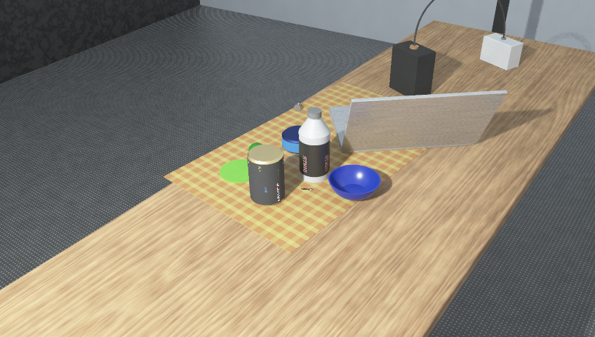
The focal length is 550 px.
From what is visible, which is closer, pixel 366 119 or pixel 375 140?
pixel 366 119

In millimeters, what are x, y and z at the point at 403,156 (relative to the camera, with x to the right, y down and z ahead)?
(251, -29, 1291)

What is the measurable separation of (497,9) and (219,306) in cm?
234.0

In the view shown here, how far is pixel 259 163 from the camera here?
1.077m

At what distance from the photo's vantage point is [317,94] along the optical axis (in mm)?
1577

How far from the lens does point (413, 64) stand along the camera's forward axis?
148.6 cm

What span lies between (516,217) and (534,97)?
3.882 feet

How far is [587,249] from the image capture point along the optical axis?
238.4cm

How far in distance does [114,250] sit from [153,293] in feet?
0.486

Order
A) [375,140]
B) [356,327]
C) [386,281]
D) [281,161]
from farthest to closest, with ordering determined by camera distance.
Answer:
[375,140] > [281,161] > [386,281] > [356,327]

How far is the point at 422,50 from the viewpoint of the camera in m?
1.496

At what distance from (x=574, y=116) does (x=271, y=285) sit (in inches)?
39.27

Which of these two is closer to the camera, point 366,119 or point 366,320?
point 366,320

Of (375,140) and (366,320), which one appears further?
(375,140)

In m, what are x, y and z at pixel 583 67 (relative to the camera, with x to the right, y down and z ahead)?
(0.893, -0.317, 1.710)

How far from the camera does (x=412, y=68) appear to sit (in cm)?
149.6

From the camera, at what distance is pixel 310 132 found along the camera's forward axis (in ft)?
3.755

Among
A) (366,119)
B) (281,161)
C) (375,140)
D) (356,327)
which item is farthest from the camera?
(375,140)

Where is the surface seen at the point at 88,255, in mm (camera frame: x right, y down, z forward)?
(-389, 163, 1021)

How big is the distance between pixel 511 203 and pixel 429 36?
3.250 feet

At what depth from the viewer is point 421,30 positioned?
6.588 feet

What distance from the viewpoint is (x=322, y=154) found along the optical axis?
1169mm

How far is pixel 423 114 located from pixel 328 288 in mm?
462
